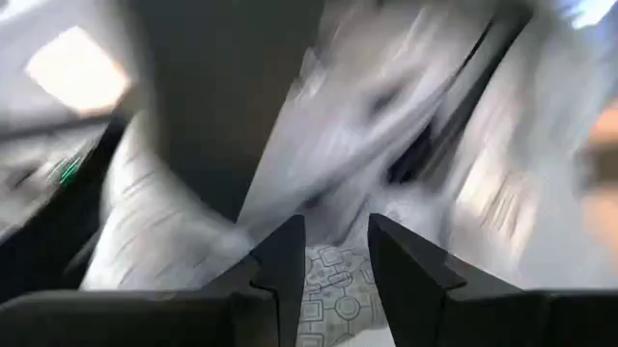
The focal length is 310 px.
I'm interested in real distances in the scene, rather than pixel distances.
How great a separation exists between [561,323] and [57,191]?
12.24 inches

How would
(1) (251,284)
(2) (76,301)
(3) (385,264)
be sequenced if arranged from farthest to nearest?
(3) (385,264) > (1) (251,284) > (2) (76,301)

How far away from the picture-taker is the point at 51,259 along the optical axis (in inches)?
9.10

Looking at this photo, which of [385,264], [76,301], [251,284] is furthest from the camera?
[385,264]

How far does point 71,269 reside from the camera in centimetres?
23.6

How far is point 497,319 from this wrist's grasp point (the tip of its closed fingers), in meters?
0.067

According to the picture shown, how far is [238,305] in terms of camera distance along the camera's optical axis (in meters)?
0.036

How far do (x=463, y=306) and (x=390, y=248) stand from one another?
0.103ft

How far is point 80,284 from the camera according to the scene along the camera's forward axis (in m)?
0.236

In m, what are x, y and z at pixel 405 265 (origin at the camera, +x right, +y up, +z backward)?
(0.023, -0.022, -0.075)

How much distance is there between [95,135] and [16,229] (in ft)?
0.298

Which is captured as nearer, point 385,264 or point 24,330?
point 24,330

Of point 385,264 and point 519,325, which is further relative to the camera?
point 385,264

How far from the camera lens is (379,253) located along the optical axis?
92 millimetres

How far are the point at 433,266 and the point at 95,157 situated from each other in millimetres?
290

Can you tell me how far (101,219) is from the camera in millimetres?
259

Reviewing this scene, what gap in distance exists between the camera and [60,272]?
0.759 feet

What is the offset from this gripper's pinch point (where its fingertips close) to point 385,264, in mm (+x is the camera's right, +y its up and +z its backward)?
(11, -6, 22)

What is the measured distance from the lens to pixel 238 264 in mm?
68

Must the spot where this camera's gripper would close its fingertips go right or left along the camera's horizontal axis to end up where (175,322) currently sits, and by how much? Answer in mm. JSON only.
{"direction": "left", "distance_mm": 26}

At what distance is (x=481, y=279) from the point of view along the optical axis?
63 mm

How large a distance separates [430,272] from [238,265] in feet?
0.134

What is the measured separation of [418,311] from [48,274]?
0.891ft

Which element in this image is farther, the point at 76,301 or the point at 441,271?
the point at 441,271

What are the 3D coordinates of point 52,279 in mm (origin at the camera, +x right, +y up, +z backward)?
(-190, -76, -227)

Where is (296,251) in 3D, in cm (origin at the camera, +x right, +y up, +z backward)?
(-0.4, -2.0, -8.2)
